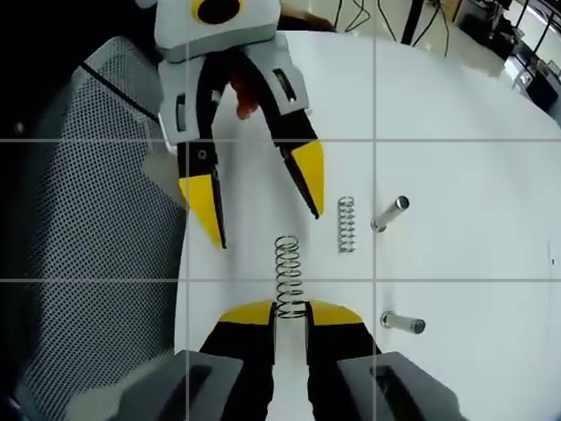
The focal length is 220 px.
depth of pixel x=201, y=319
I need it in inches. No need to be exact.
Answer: approximately 7 in
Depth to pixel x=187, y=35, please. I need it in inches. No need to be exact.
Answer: approximately 3 in
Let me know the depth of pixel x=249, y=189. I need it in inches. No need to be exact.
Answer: approximately 9 in
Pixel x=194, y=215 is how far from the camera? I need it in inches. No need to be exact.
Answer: approximately 9 in
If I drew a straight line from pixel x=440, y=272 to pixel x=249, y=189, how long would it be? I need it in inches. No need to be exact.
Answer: approximately 9 in
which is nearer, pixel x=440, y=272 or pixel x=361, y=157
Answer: pixel x=440, y=272
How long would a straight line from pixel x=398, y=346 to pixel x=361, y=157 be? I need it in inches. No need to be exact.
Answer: approximately 8 in
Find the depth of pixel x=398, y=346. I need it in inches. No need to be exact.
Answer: approximately 6 in
